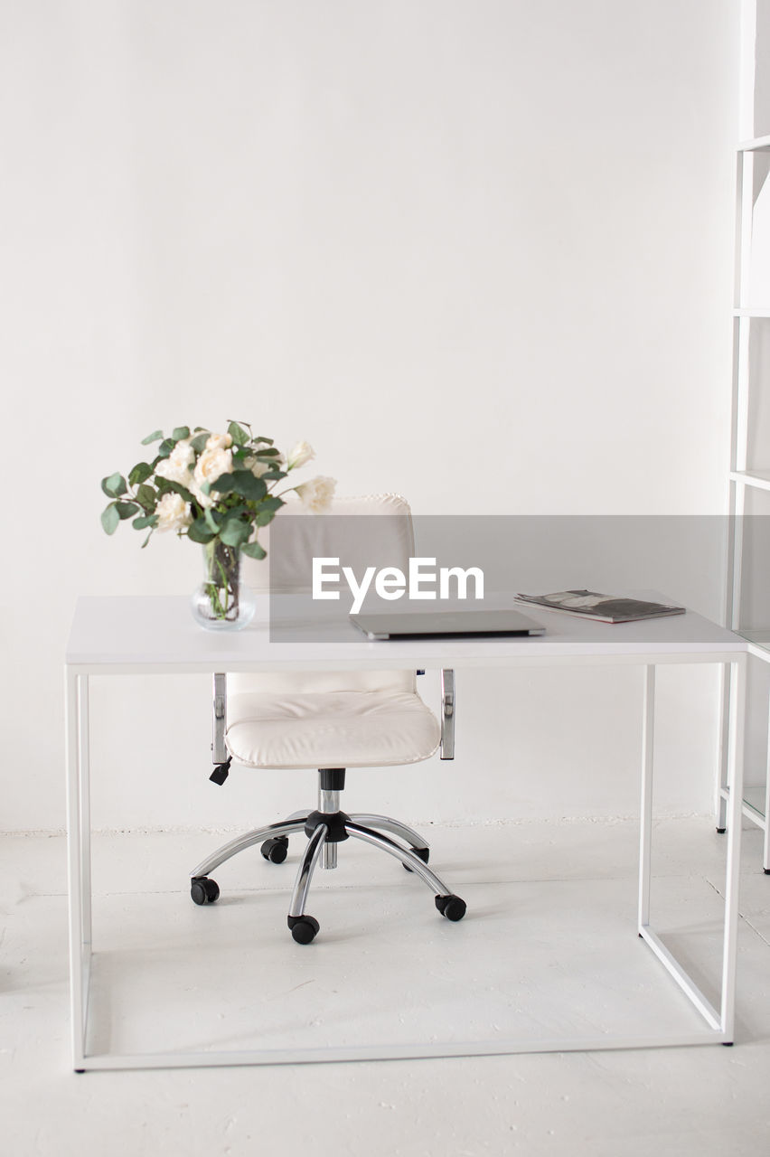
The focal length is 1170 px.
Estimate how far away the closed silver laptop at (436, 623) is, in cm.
238.3
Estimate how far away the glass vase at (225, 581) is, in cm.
238.9
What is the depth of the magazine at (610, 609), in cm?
261.1
